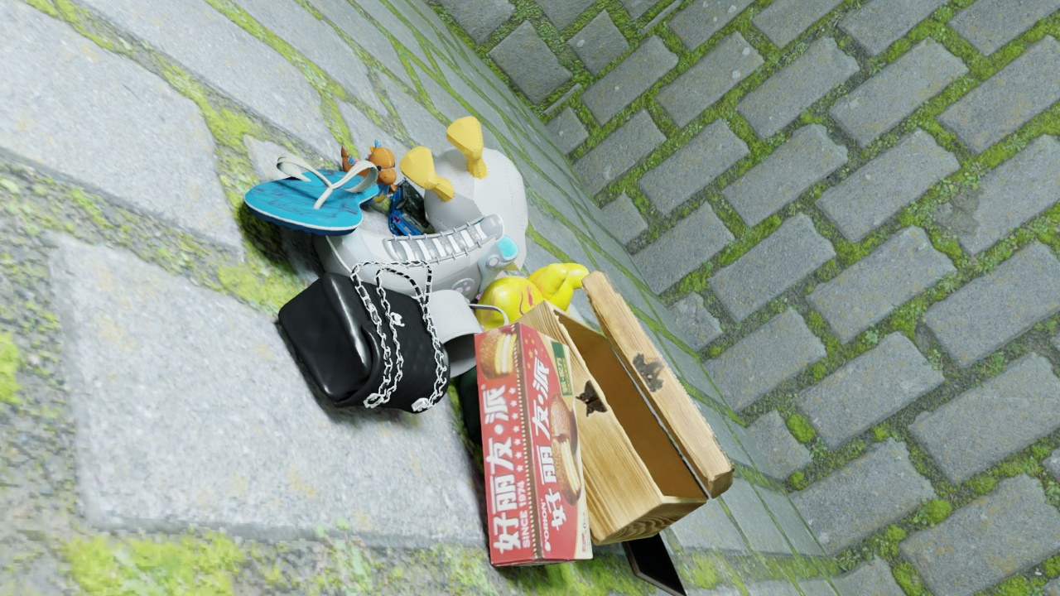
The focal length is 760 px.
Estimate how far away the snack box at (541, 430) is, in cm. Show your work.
Opposite edges: (516, 322), (541, 564)
Real size across the line of sight ≈ 25.2 cm
Size in the image = sqrt((541 - 516)^2 + (564 - 322)^2) = 243 px
Depth = focal length * real size / size in the image = 760 * 25.2 / 243 = 78.8 cm
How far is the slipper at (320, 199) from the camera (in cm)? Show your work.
Opposite edges: (249, 190), (370, 199)
Real size across the line of sight ≈ 13.1 cm
Size in the image = sqrt((370 - 249)^2 + (199 - 190)^2) = 121 px
Depth = focal length * real size / size in the image = 760 * 13.1 / 121 = 82.3 cm
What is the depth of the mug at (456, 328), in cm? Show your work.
Opposite edges: (445, 289), (472, 368)
Real size across the line of sight ≈ 9.4 cm
Size in the image = sqrt((472 - 445)^2 + (368 - 289)^2) = 83 px
Depth = focal length * real size / size in the image = 760 * 9.4 / 83 = 86.1 cm
